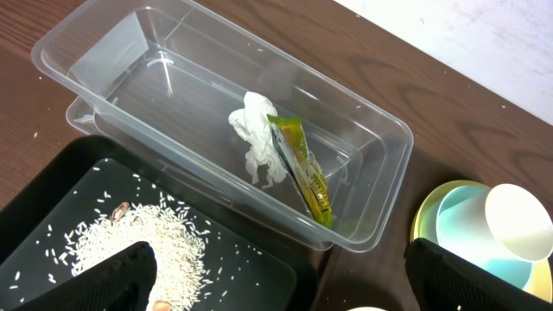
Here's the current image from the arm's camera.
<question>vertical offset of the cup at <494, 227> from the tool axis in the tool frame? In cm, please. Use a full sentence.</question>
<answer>The up/down move of the end effector in its own frame that lines it up with the cup at <494, 227> is 10 cm down.</answer>
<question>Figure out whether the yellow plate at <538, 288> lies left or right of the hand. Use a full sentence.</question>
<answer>To reach the yellow plate at <538, 288>, the hand has to go right.</answer>
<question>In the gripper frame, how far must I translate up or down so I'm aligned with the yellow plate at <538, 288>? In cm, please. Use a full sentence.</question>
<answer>The up/down offset of the yellow plate at <538, 288> from the tool axis, in the tool frame, is 22 cm down.</answer>
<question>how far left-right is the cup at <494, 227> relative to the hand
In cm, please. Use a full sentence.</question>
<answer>The lateral shift required before the jaws line up with the cup at <494, 227> is 20 cm right.</answer>
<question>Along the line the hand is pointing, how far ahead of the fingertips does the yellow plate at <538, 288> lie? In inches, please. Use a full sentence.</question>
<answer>The gripper's remaining advance to be level with the yellow plate at <538, 288> is 6 in.</answer>
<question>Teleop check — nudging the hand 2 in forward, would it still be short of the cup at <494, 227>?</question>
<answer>yep</answer>
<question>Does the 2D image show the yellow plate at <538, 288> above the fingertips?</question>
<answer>Nope.</answer>
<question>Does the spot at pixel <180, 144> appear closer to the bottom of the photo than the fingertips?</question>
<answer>Nope.</answer>
